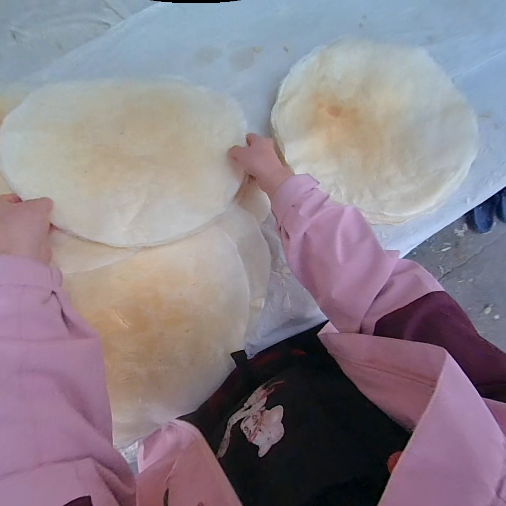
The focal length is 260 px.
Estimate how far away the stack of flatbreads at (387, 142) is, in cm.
48.3
